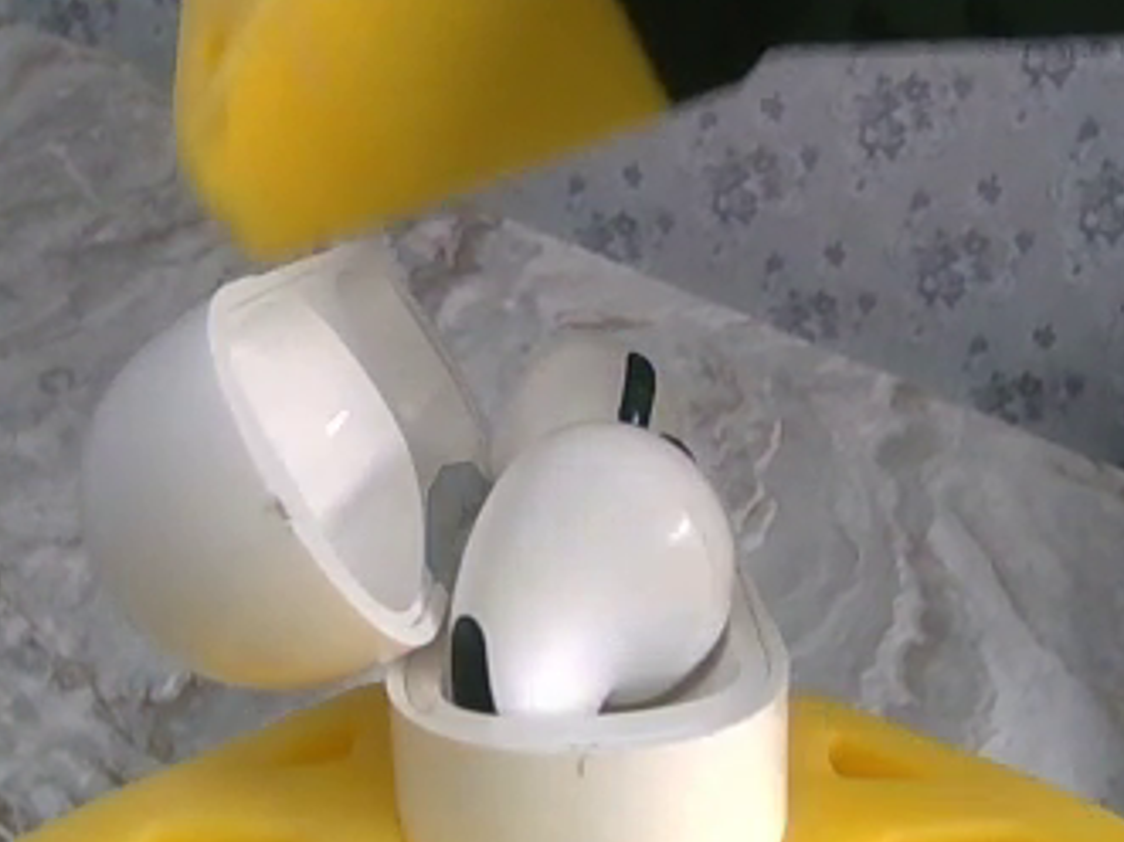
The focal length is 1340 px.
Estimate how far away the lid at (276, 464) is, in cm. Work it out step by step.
Real span ≈ 2.3 cm
Edges: (208, 304), (363, 666)
Span in pixels = √((363 - 208)² + (666 - 304)²) = 394 px
Depth = focal length · real span / span in pixels = 1340 · 2.3 / 394 = 7.8 cm
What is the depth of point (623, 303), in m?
0.638
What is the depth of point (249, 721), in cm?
39.7
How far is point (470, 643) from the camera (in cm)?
6.9
